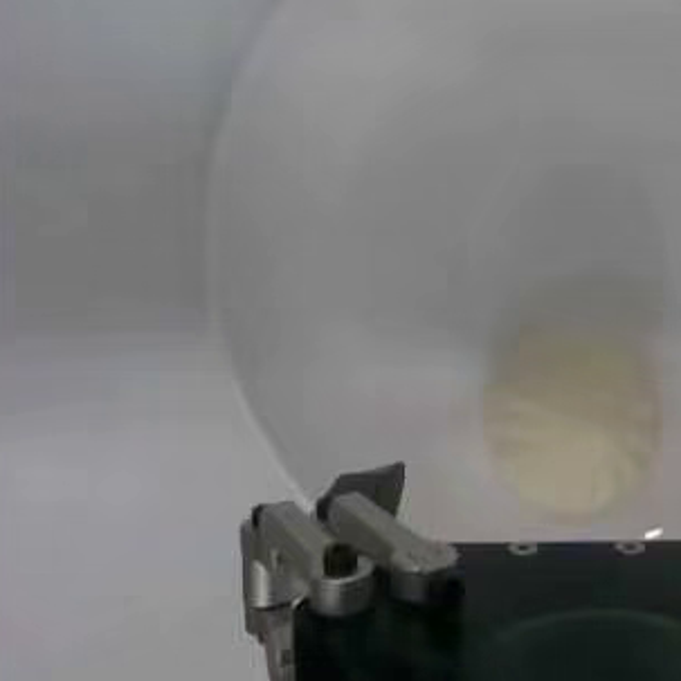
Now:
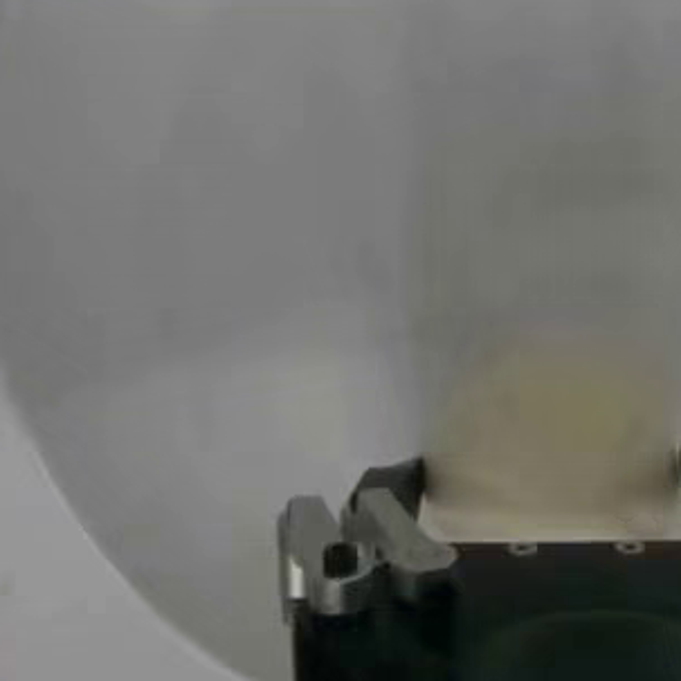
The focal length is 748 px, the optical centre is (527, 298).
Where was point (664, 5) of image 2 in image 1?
[668, 115]
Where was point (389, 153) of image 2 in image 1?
[475, 203]
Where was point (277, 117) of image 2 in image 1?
[403, 174]
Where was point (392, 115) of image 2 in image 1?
[479, 177]
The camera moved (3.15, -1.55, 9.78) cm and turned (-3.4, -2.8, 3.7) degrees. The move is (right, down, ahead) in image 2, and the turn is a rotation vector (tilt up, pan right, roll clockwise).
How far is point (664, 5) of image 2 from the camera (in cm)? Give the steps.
In image 1: (668, 115)
Lens distortion: small
Without the rotation = (668, 115) rotated by (3.4, 2.8, -3.7) degrees = (695, 55)
Shift in y = 55 - 5 = 50 px
Pixels from centre = 55 - 298 = -243 px
Depth = (focal length * move down - pixels from centre * move ahead) / shift = (748 * (-1.55) - (-243) * 9.78) / 50 = (-1159.4 - (-2376.54)) / 50 = 1217.14 / 50 = 24.3 cm
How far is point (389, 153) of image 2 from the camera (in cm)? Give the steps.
In image 1: (475, 203)
Lens distortion: small
Without the rotation = (475, 203) rotated by (3.4, 2.8, -3.7) degrees = (504, 160)
Shift in x = 504 - 389 = 115 px
Pixels from centre = 504 - 527 = -23 px
Depth = (focal length * move right - pixels from centre * move ahead) / shift = (748 * 3.15 - (-23) * 9.78) / 115 = (2356.2 - (-224.94)) / 115 = 2581.14 / 115 = 22.4 cm
